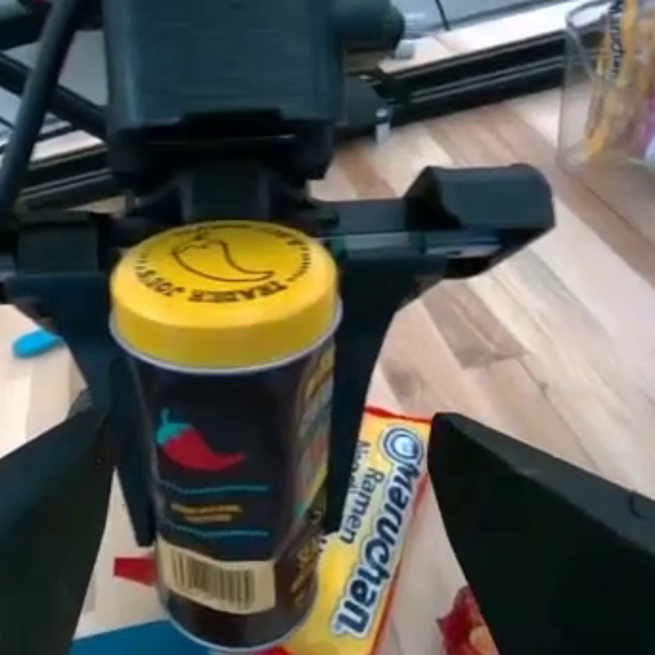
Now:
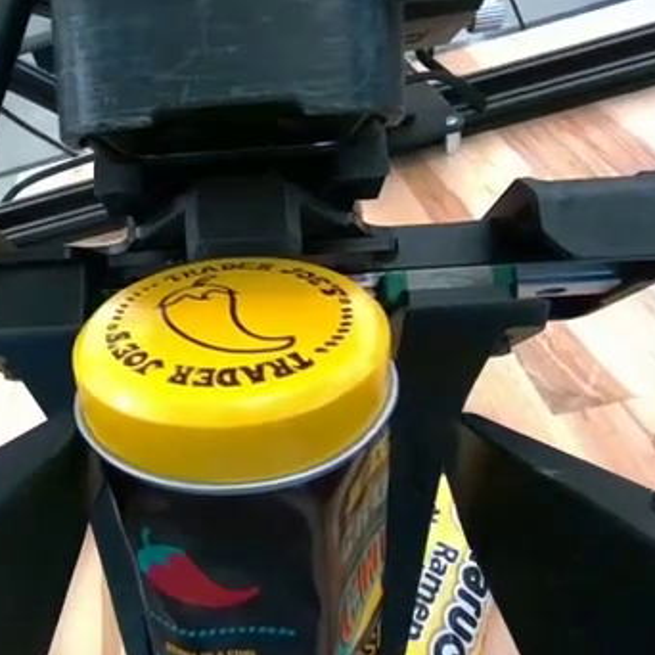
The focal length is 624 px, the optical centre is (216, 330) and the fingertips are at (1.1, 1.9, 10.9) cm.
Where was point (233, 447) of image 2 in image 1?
[231, 342]
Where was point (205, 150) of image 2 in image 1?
[198, 139]
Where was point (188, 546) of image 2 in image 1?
[195, 420]
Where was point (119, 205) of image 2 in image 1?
[124, 181]
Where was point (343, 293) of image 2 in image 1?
[303, 244]
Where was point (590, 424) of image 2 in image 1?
[492, 376]
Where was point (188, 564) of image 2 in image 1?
[194, 435]
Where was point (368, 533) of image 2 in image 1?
[318, 421]
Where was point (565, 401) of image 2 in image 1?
[474, 357]
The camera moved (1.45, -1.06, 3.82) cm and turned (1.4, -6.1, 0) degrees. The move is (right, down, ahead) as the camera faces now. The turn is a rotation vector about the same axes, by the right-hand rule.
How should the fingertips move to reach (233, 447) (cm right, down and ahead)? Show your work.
Same point in image 1: (231, 342)
Lens distortion: small
With the camera's turn undone = (231, 342) rotated by (-1.4, 6.1, 0) degrees = (298, 357)
Shift in y = 357 - 447 = -90 px
Pixels from centre = 357 - 330 = 27 px
Depth = (focal length * move down - pixels from centre * move ahead) / shift = (624 * (-1.06) - 27 * 3.82) / (-90) = (-661.44 - 103.14) / (-90) = -764.58 / (-90) = 8.5 cm
Right of the camera = (x - centre x) * depth / focal length = (233 - 216) * 8.5 / 624 = 0.2 cm
Down from the camera = (y - centre y) * depth / focal length = (447 - 330) * 8.5 / 624 = 1.6 cm
From the fingertips = (right, down, depth) - fingertips = (0.2, 1.6, 8.5) - (1.1, 1.9, 10.9) = (-0.9, -0.3, -2.4) cm
Would closing now pinch that exact spot? maybe
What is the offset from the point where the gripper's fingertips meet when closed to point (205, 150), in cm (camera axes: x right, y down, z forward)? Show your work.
Same point in image 1: (198, 139)
Lens distortion: small
With the camera's turn undone = (198, 139) rotated by (-1.4, 6.1, 0) degrees = (264, 155)
Shift in x = 264 - 205 = 59 px
Pixels from centre = 264 - 216 = 48 px
Depth = (focal length * move right - pixels from centre * move ahead) / shift = (624 * 1.45 - 48 * 3.82) / 59 = (904.8 - 183.36) / 59 = 721.44 / 59 = 12.2 cm
Right of the camera = (x - centre x) * depth / focal length = (205 - 216) * 12.2 / 624 = -0.2 cm
Down from the camera = (y - centre y) * depth / focal length = (150 - 330) * 12.2 / 624 = -3.5 cm
From the fingertips = (right, down, depth) - fingertips = (-0.2, -3.5, 12.2) - (1.1, 1.9, 10.9) = (-1.3, -5.4, 1.3) cm
Would closing now pinch that exact spot? no
